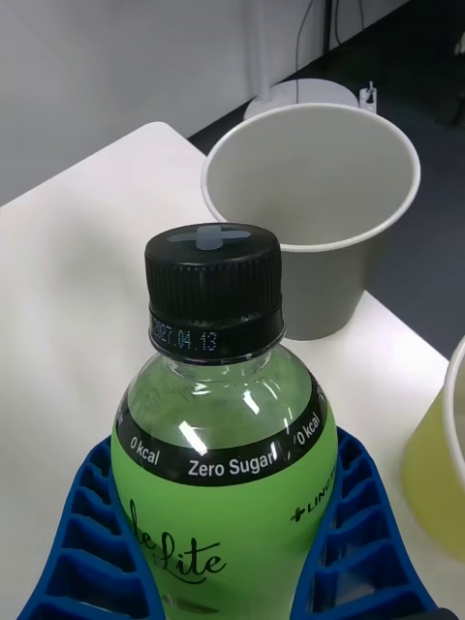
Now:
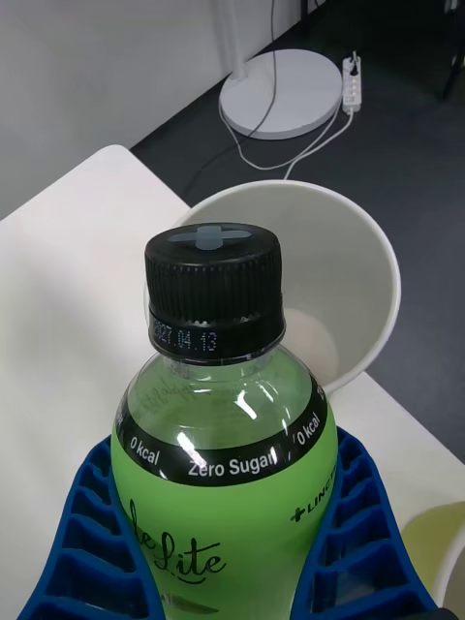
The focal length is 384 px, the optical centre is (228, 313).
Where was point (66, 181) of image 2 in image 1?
[112, 149]
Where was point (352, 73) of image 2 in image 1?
[368, 101]
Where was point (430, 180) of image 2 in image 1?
[440, 196]
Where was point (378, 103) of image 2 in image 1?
hidden
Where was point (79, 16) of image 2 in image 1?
[126, 32]
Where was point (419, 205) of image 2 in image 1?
[429, 218]
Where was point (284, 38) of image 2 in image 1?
[307, 69]
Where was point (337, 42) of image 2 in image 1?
[355, 74]
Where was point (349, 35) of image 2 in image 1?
[366, 69]
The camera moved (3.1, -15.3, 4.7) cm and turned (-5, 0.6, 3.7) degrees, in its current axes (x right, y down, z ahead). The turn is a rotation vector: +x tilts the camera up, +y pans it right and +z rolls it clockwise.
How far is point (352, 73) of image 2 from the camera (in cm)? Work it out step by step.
Match in image 1: (368, 101)
Lens distortion: too large to triangulate
Depth by eye: about 174.7 cm
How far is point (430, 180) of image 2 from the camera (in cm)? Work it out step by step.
Match in image 1: (440, 196)
Lens distortion: small
With the camera's turn undone = (440, 196) rotated by (5, -0.6, -3.7) degrees = (432, 145)
Shift in y = 145 - 180 = -35 px
Pixels from centre = 145 - 313 = -168 px
Depth = (focal length * move down - pixels from centre * move ahead) / shift = (384 * (-15.3) - (-168) * 4.7) / (-35) = (-5875.2 - (-789.6)) / (-35) = -5085.6 / (-35) = 145.3 cm
